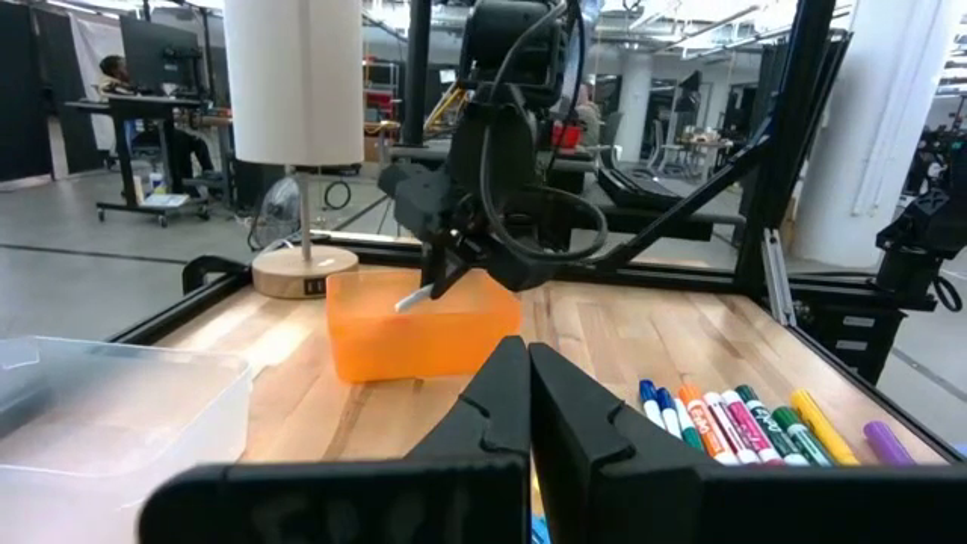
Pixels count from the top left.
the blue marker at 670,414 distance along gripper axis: 21.1 cm.
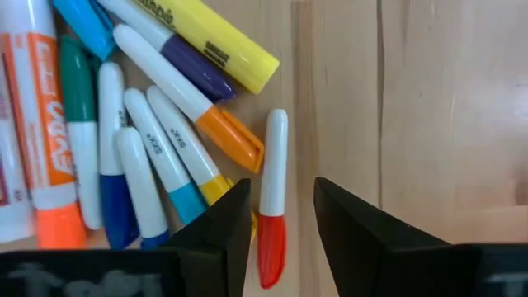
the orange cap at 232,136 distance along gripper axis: 2.4 cm.
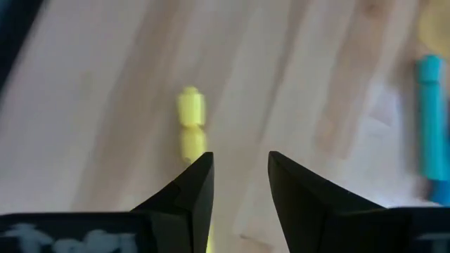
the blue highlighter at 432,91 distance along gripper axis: 12.8 cm.
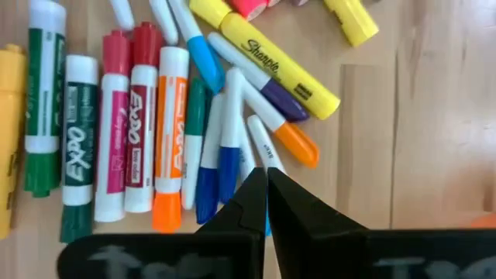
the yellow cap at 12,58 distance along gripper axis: 6.7 cm.
